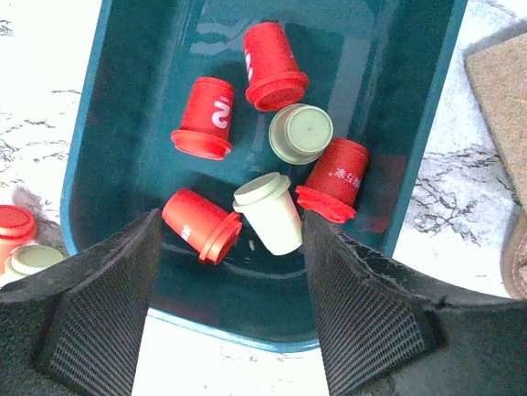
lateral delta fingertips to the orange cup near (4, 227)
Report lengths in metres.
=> 0.142 metres to the left
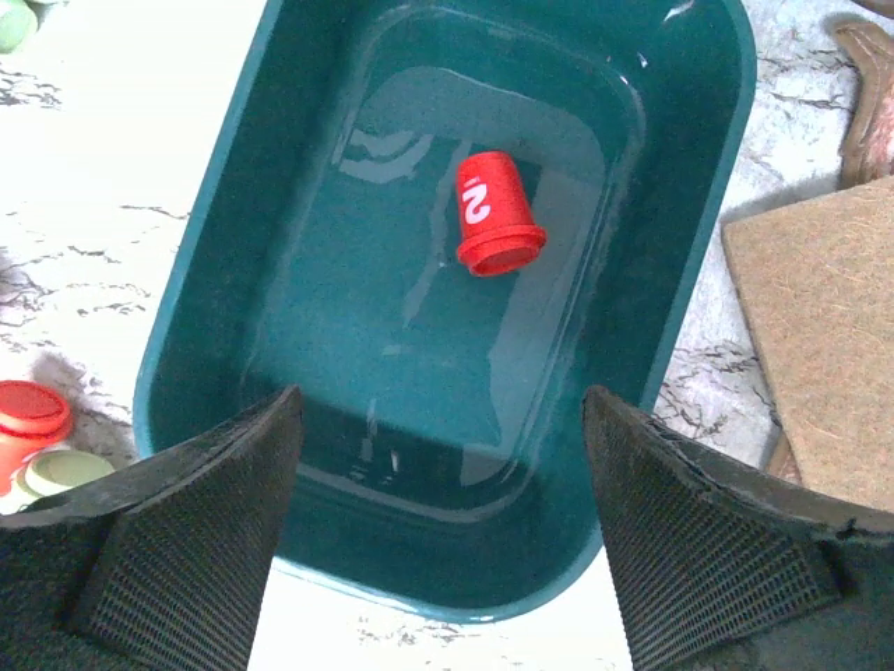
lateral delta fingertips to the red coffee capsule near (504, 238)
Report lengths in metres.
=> 0.027 metres to the right
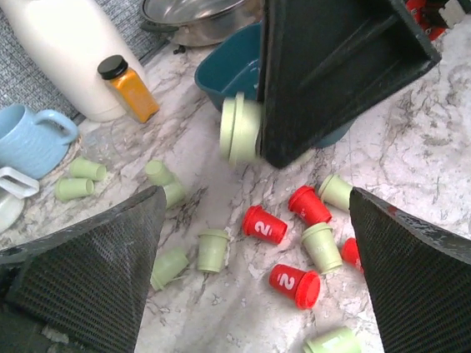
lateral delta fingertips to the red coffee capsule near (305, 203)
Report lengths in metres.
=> 0.054 metres to the right
